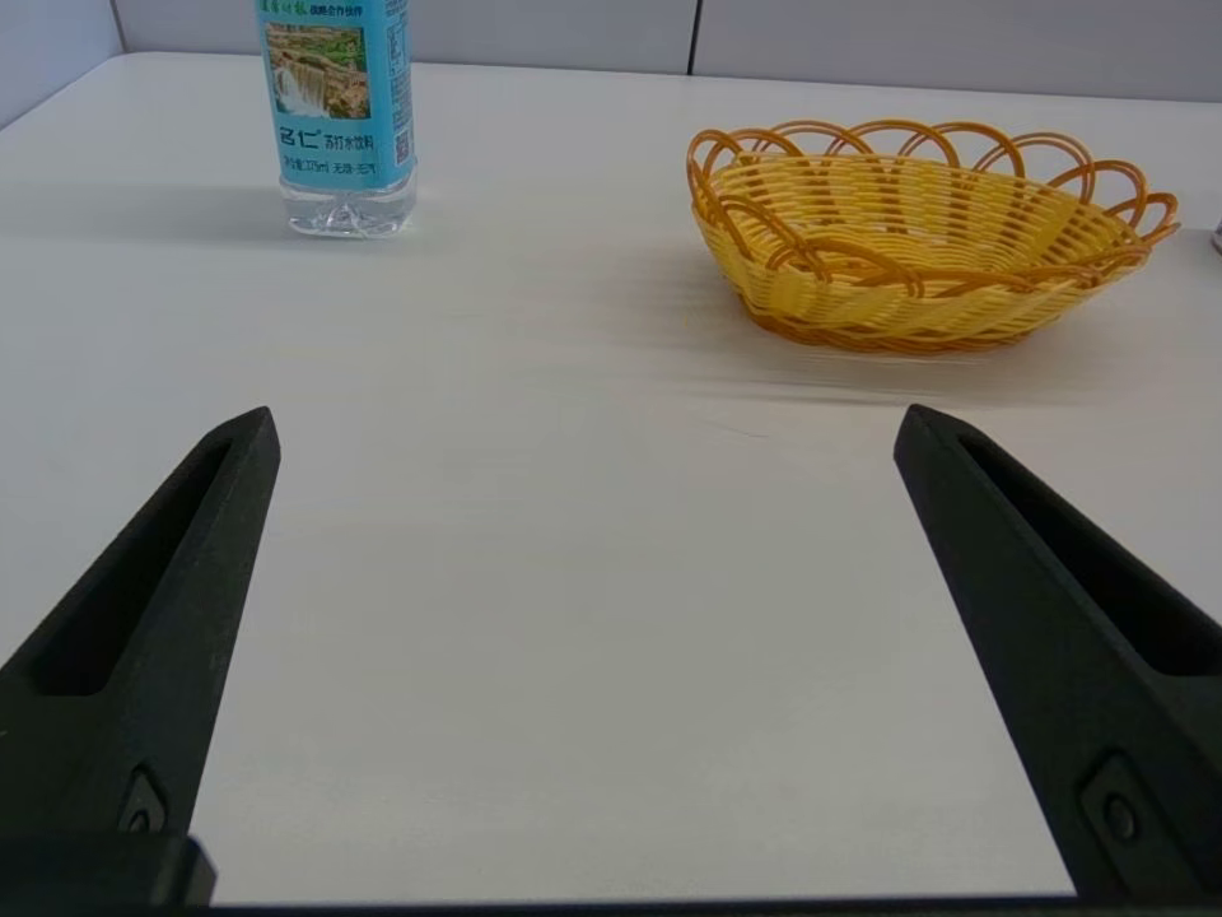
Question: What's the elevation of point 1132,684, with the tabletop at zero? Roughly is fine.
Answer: 111mm.

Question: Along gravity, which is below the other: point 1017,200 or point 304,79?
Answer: Point 1017,200.

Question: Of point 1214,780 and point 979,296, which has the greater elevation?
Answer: Point 1214,780.

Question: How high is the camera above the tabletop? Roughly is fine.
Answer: 172mm.

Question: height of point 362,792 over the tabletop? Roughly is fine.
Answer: 0mm.

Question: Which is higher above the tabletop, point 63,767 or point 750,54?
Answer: Point 63,767.

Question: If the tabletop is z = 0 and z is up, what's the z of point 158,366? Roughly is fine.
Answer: 0mm.

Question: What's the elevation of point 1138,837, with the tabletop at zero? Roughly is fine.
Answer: 102mm.

